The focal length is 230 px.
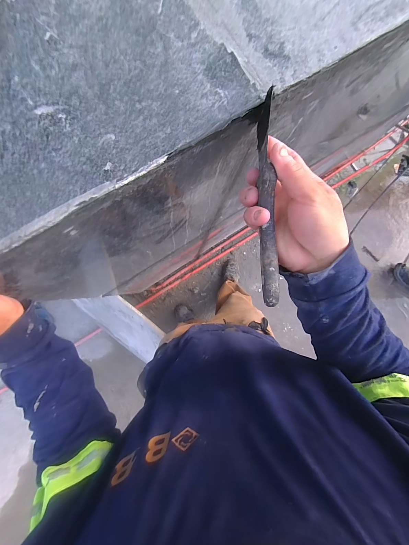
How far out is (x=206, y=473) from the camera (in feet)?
0.633

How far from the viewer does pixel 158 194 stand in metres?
0.272

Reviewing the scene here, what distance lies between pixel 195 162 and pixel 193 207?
0.155 meters

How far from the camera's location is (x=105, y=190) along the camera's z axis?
0.675ft

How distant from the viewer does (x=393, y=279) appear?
4.751 feet

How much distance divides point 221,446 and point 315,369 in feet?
0.475

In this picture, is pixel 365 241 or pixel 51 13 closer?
pixel 51 13

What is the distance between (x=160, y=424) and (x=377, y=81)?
78.31 inches

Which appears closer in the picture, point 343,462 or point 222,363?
point 343,462

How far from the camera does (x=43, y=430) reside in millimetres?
301

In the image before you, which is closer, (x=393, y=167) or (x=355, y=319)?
(x=355, y=319)

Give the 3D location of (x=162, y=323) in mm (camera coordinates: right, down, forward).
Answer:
(-242, 296, 1339)

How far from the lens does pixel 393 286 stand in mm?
1450

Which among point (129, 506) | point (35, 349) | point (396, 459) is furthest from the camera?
point (35, 349)

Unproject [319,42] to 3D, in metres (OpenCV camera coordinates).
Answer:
(0.117, -0.236, 0.236)

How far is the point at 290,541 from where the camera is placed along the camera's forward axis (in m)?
0.135

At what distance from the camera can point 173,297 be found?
51.93 inches

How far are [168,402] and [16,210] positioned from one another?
0.277 metres

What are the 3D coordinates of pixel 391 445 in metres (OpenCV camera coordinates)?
(0.137, 0.127, 0.169)

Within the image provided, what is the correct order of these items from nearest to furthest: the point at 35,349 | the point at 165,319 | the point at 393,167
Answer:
the point at 35,349 → the point at 165,319 → the point at 393,167

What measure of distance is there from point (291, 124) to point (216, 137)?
0.163 m

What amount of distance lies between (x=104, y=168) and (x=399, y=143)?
208.1 centimetres

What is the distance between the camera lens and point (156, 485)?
0.196 meters
